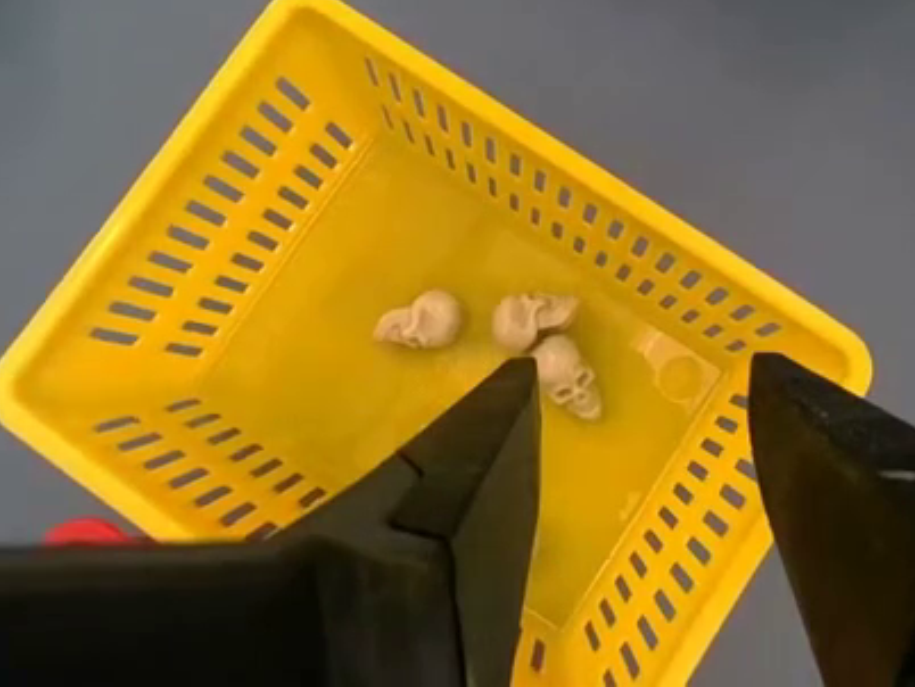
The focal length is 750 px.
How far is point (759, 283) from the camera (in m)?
0.156
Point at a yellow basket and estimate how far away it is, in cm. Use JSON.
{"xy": [165, 276], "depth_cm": 17.3}
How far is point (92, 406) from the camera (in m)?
0.168
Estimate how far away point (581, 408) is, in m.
0.201
